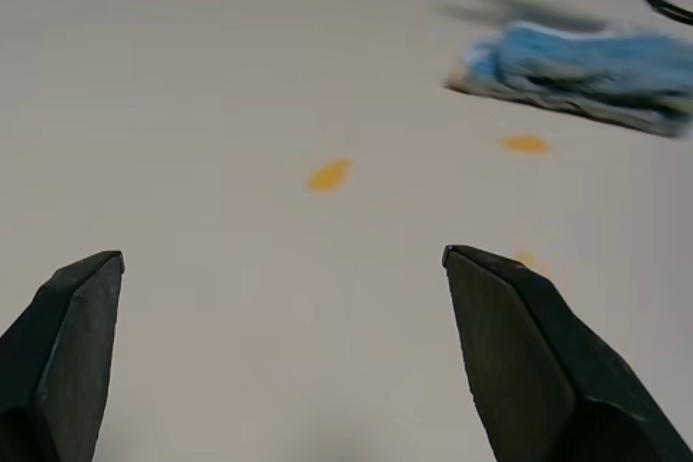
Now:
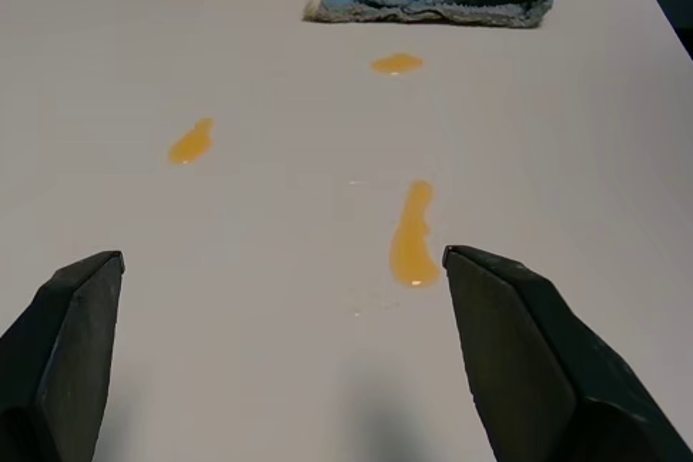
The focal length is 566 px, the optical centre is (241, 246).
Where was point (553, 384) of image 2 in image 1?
on the gripper
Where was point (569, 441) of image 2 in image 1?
on the gripper
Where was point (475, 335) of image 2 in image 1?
on the gripper
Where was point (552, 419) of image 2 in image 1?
on the gripper
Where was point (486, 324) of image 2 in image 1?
on the gripper
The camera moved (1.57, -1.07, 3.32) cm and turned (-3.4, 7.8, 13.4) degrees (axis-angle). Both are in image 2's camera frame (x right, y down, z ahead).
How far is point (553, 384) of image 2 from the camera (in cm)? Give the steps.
Match in image 1: it moves with the camera, so can't triangulate
Estimated depth ≈ 8.3 cm
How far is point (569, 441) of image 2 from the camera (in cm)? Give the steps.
Match in image 1: it moves with the camera, so can't triangulate
Estimated depth ≈ 8.0 cm
